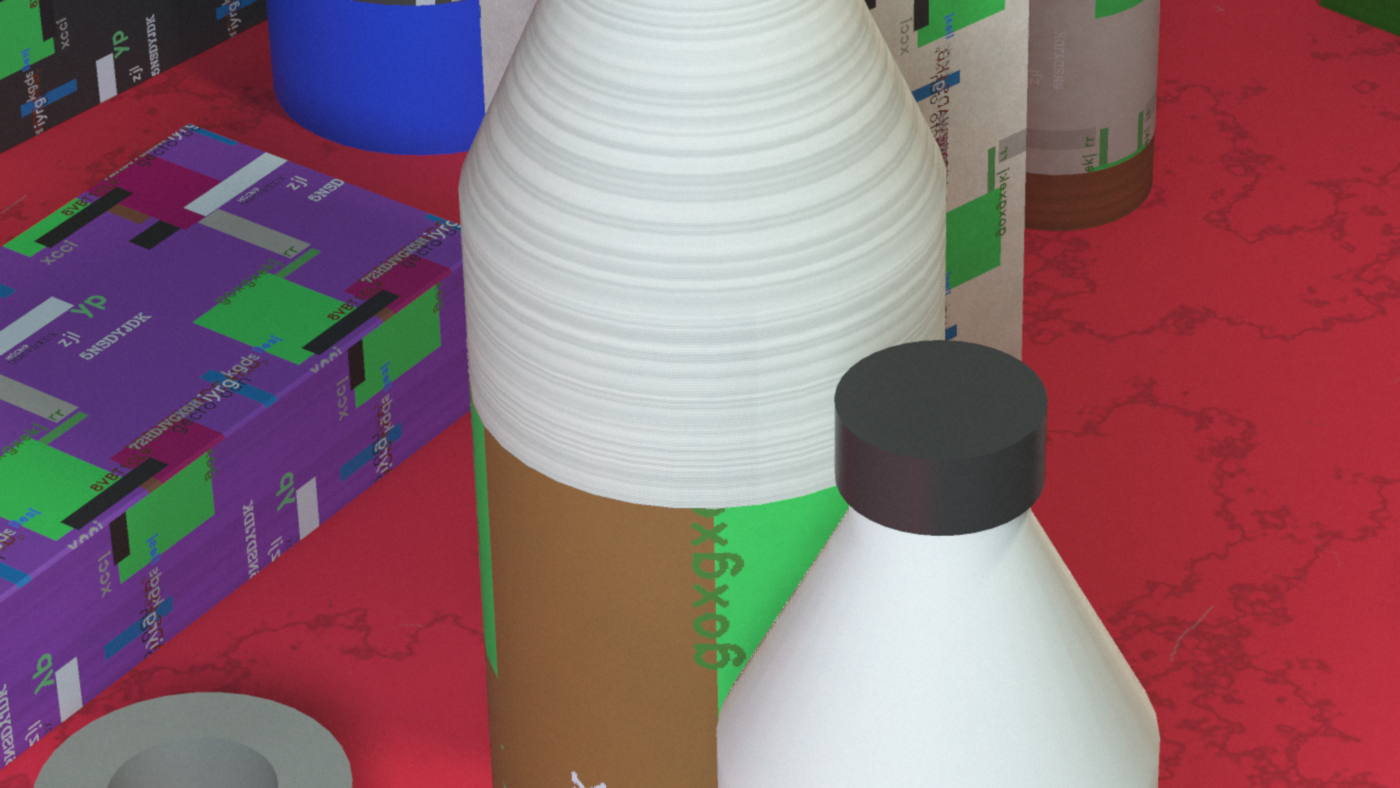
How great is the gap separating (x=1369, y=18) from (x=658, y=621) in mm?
456

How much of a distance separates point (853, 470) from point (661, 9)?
0.264 ft

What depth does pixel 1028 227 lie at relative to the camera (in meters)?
1.070

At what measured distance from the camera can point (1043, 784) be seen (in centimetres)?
67.3

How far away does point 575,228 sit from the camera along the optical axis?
0.708 meters

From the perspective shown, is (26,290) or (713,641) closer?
(713,641)

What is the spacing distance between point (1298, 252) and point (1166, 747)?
0.182m

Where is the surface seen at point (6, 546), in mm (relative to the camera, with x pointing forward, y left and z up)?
(911, 134, -29)

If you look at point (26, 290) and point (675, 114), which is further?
point (26, 290)

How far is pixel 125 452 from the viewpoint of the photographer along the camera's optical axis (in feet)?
3.074

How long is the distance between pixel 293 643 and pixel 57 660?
5.2 cm

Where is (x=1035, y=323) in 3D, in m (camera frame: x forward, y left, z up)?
(1.038, -0.074, 0.015)

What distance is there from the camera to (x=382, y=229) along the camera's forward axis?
3.293ft

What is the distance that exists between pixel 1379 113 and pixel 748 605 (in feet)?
1.361

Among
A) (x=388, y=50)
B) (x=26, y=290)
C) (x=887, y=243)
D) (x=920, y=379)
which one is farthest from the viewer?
(x=388, y=50)

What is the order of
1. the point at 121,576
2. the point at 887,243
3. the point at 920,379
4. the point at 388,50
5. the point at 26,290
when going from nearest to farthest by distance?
the point at 920,379 < the point at 887,243 < the point at 121,576 < the point at 26,290 < the point at 388,50

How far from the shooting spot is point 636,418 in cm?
71.7

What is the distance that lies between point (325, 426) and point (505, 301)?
0.830 ft

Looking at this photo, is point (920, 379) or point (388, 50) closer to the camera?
point (920, 379)

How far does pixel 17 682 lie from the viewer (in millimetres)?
910

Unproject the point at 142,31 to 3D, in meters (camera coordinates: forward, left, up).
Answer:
(1.125, 0.133, 0.086)

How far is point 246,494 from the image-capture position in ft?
3.130

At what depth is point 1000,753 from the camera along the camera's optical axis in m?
0.671
